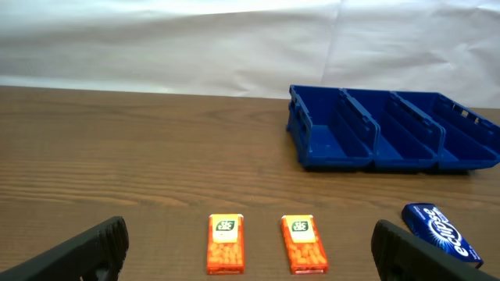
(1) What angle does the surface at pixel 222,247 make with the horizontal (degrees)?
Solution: 2 degrees
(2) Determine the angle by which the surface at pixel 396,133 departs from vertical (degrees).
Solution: 2 degrees
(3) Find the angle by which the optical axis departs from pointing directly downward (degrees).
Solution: 57 degrees
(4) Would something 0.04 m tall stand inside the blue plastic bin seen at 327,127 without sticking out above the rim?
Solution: yep
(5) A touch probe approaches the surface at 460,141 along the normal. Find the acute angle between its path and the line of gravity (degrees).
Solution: 89 degrees
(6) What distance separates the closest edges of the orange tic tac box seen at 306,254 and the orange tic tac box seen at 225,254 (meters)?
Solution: 0.04 m
